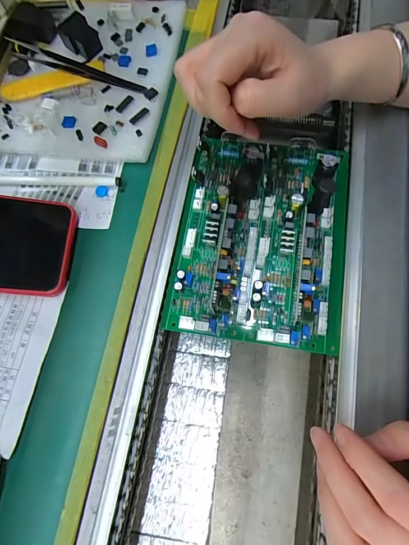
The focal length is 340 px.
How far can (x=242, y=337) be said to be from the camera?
0.839 feet

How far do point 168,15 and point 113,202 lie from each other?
0.646 feet

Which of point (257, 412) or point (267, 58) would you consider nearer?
point (267, 58)

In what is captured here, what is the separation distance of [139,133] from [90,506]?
0.276 m

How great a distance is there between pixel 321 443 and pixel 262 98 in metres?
0.197

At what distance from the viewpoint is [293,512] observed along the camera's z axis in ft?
1.000

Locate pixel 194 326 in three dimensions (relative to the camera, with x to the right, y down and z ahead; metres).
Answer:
(-0.007, 0.041, 0.257)

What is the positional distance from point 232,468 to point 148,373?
5.73 inches

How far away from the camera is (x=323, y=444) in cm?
18.0

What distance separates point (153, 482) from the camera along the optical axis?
0.317m

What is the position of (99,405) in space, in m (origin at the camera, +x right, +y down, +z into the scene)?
(-0.071, 0.090, 0.234)

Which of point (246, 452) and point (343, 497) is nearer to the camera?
point (343, 497)

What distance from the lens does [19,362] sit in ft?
0.836

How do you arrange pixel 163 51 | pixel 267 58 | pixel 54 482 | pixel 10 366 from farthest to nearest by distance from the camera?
pixel 163 51 > pixel 10 366 > pixel 54 482 > pixel 267 58

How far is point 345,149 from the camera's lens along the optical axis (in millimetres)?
303

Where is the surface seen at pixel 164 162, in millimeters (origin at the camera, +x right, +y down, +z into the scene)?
(-33, -93, 287)

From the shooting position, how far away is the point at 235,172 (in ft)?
0.971

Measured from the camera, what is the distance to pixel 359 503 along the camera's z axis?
15.2cm

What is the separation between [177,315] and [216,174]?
13.0cm

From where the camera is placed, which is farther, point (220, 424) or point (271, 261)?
point (220, 424)

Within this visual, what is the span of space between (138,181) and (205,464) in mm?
265

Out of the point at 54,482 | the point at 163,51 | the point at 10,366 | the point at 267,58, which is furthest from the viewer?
the point at 163,51

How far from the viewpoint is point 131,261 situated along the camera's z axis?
265 millimetres
